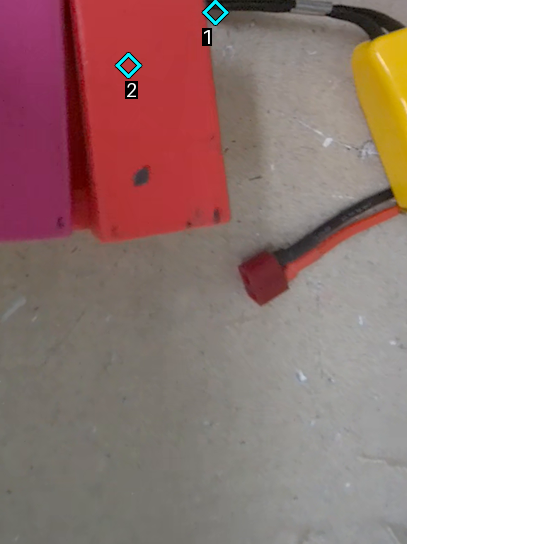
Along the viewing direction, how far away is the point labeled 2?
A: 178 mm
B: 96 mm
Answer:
B
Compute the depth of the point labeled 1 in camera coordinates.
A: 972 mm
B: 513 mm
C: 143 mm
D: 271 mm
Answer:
C
